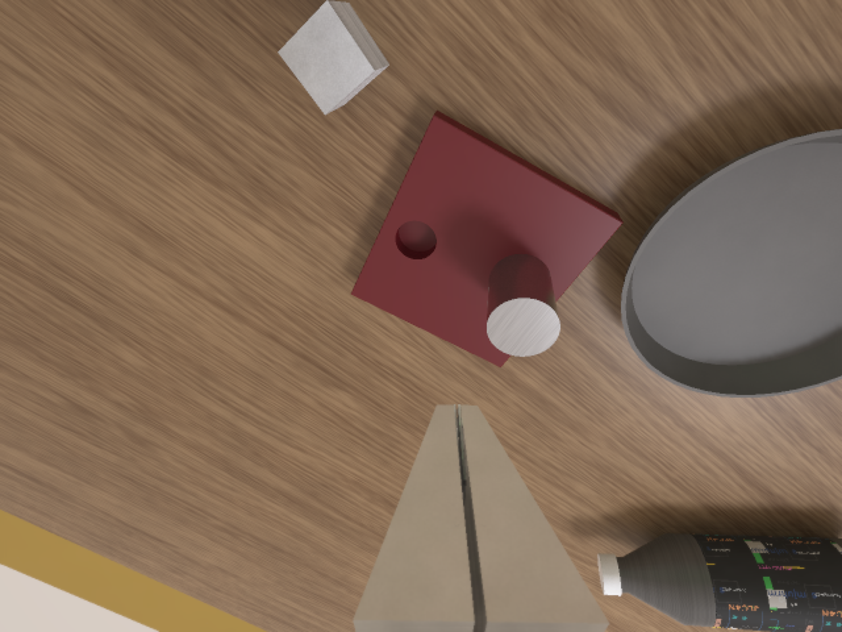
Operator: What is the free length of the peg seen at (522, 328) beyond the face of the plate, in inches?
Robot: 2 inches
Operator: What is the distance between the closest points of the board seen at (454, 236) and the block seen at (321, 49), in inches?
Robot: 1 inch
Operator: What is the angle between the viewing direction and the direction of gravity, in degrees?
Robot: 35 deg
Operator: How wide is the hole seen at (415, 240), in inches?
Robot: 1 inch
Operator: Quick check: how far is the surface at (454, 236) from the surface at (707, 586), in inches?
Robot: 13 inches
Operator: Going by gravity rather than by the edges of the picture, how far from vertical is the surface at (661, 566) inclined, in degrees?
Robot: 10 deg
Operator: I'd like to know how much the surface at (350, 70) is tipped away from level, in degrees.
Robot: 0 deg
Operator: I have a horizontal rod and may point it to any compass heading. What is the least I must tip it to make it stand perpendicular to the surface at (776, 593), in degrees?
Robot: 38 deg
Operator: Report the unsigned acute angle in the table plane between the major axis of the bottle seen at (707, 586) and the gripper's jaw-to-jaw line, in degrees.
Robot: 12 deg
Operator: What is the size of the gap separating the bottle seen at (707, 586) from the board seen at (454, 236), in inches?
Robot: 8 inches
